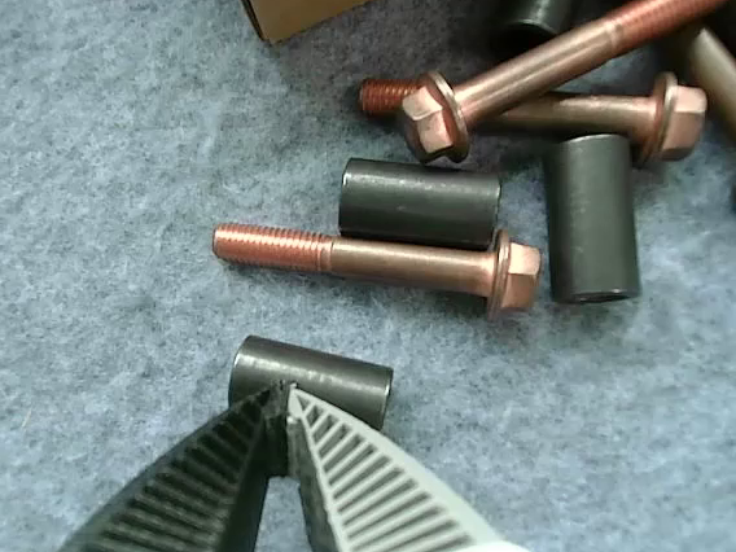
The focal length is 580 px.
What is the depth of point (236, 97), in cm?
15.2
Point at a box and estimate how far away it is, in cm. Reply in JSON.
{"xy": [279, 16], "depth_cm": 14.3}
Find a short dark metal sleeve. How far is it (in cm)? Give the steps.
Position in the image: (594, 249)
Edge pixels: (584, 136), (597, 301)
Size in pixels = sqrt((597 - 584)^2 + (301 - 136)^2) = 166 px
Real size ≈ 3.5 cm
Depth = focal length * real size / size in pixels = 580 * 3.5 / 166 = 12.2 cm
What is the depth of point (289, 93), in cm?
15.1
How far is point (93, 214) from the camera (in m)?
0.154
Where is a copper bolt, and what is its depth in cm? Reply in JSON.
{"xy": [662, 122], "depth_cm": 12.3}
